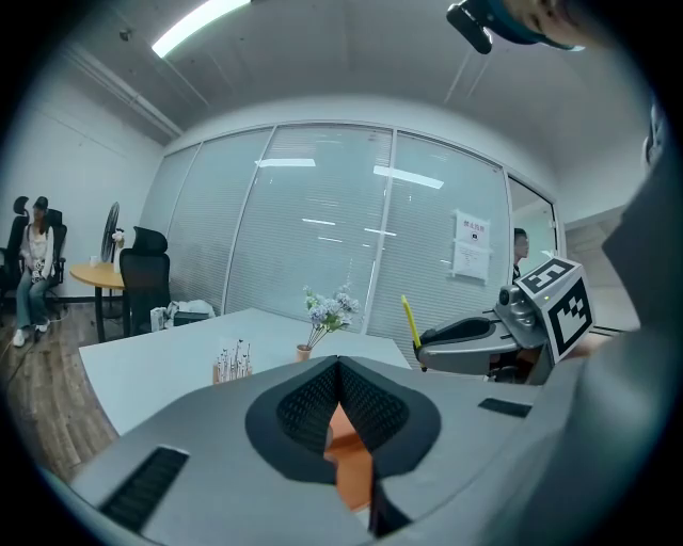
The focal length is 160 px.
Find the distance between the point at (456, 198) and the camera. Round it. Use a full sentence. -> Relative to the camera, the point at (456, 198) sits at a depth of 1.05 m.
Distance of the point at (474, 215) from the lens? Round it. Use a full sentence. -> The point at (474, 215) sits 1.02 m from the camera.
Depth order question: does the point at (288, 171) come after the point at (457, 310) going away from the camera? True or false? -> true
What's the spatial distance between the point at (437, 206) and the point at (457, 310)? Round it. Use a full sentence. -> In the real scene, the point at (437, 206) and the point at (457, 310) are separated by 0.79 m, point to point.
